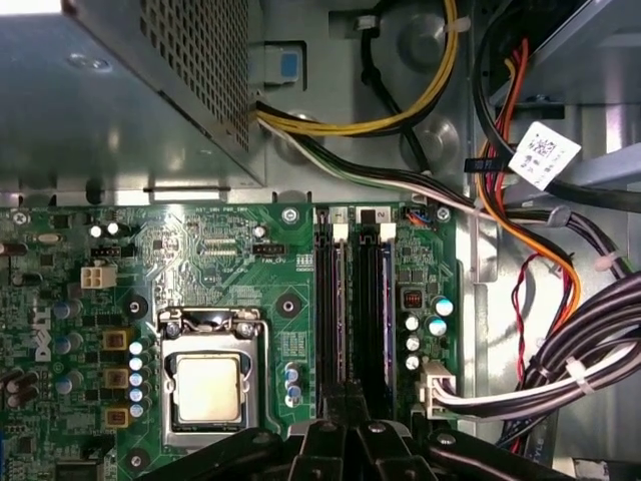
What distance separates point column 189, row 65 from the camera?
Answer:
It's 9.3 cm away.
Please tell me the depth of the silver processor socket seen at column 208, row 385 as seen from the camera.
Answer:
Maybe 18.5 cm.
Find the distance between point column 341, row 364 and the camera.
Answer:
17.2 cm, roughly.
